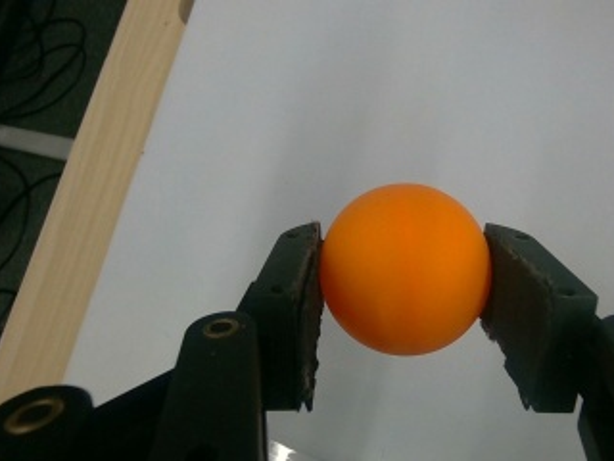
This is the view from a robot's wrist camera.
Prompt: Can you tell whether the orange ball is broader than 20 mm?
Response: yes

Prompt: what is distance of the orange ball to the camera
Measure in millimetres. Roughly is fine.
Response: around 78 mm

